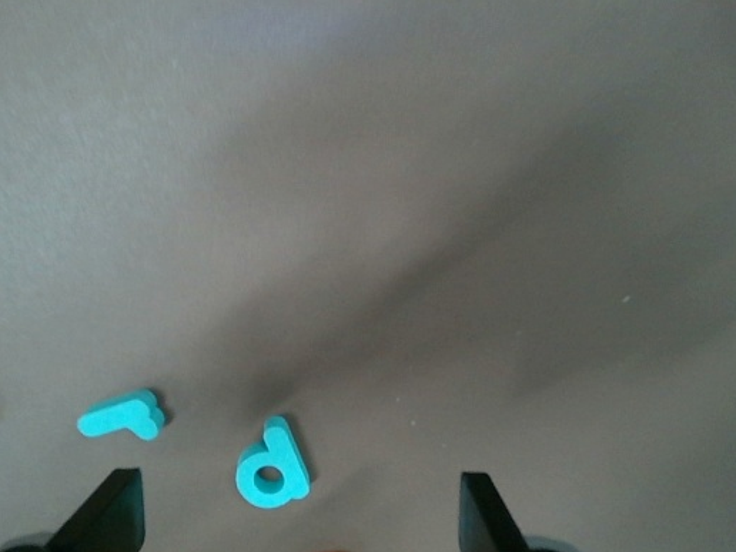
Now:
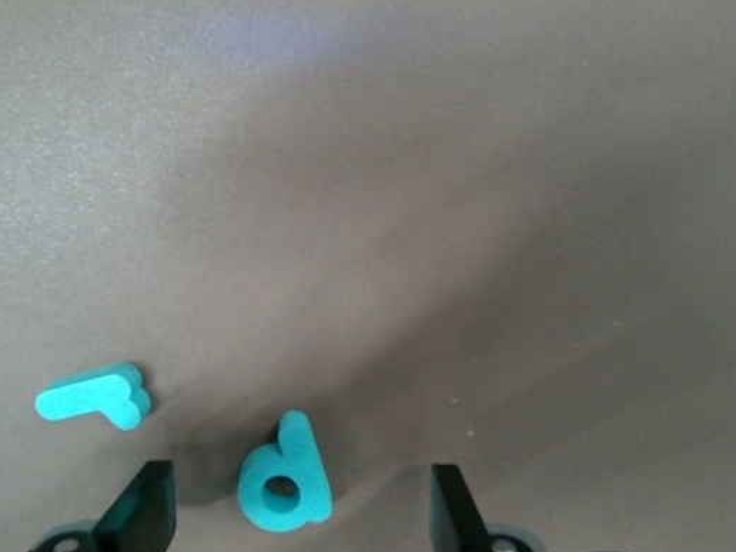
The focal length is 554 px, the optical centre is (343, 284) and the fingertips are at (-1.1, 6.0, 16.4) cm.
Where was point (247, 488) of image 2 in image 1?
[242, 476]
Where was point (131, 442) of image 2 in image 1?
[152, 448]
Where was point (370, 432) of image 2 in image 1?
[337, 429]
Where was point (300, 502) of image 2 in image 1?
[284, 485]
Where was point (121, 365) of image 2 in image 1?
[141, 391]
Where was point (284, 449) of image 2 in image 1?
[269, 446]
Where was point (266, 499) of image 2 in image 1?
[257, 484]
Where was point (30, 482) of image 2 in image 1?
[77, 484]
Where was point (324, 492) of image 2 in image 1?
[303, 476]
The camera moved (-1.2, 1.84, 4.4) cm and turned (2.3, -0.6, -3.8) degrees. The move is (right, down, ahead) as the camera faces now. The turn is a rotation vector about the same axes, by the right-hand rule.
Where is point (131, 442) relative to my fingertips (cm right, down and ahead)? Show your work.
Match in image 1: (152, 448)
Lens distortion: small
Without the rotation = (152, 448) rotated by (-2.3, 0.6, 3.8) degrees = (145, 459)
Disparity in y = 459 - 442 = 17 px
Pixels from centre = 459 - 284 = 175 px
Depth = (focal length * move down - pixels from centre * move ahead) / disparity = (554 * 1.84 - 175 * 4.4) / 17 = (1019.36 - 770) / 17 = 249.36 / 17 = 14.7 cm
Right of the camera = (x - centre x) * depth / focal length = (131 - 343) * 14.7 / 554 = -5.6 cm
Down from the camera = (y - centre y) * depth / focal length = (442 - 284) * 14.7 / 554 = 4.2 cm
Offset = (right, down, depth) - fingertips = (-5.6, 4.2, 14.7) - (-1.1, 6.0, 16.4) = (-4.5, -1.8, -1.7) cm
Between the fingers? no
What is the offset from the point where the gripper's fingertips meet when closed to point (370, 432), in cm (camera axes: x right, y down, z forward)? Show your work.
Match in image 1: (337, 429)
Lens distortion: small
Without the rotation = (337, 429) rotated by (-2.3, 0.6, 3.8) degrees = (332, 452)
Disparity in x = 332 - 370 = -38 px
Pixels from centre = 332 - 343 = -11 px
Depth = (focal length * move right - pixels from centre * move ahead) / disparity = (554 * (-1.2) - (-11) * 4.4) / (-38) = (-664.8 - (-48.4)) / (-38) = -616.4 / (-38) = 16.2 cm
Right of the camera = (x - centre x) * depth / focal length = (370 - 343) * 16.2 / 554 = 0.8 cm
Down from the camera = (y - centre y) * depth / focal length = (432 - 284) * 16.2 / 554 = 4.3 cm
Offset = (right, down, depth) - fingertips = (0.8, 4.3, 16.2) - (-1.1, 6.0, 16.4) = (1.9, -1.7, -0.2) cm
Between the fingers? maybe
